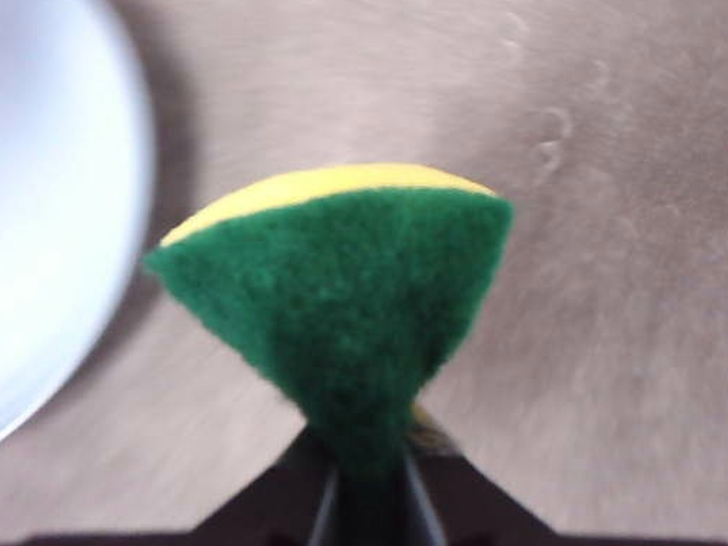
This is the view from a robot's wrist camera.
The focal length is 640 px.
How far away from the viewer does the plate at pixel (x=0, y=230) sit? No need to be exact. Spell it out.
Nine inches
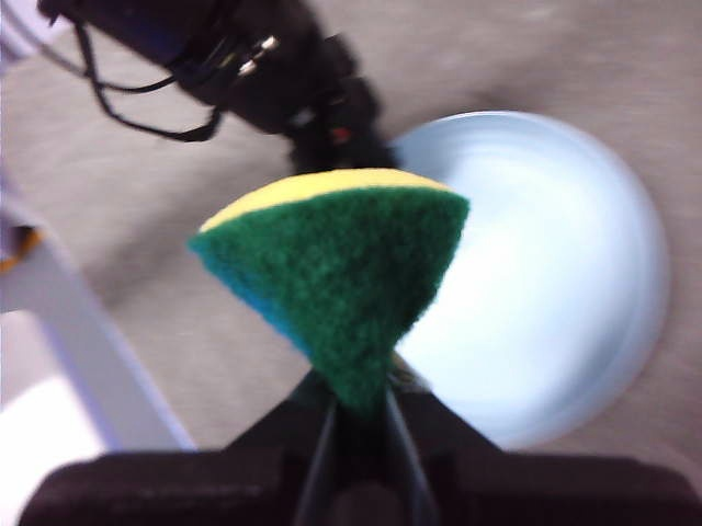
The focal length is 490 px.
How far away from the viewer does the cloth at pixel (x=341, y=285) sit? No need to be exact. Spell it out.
Three inches
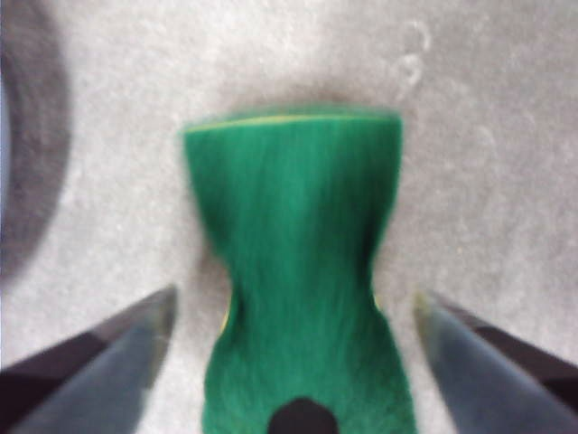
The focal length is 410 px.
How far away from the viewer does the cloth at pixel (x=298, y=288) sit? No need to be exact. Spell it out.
Five inches
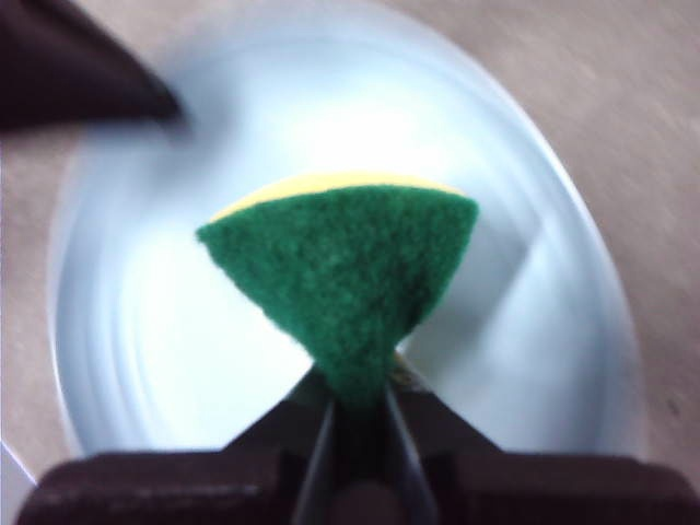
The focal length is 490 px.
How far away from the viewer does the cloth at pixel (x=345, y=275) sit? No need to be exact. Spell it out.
Four inches
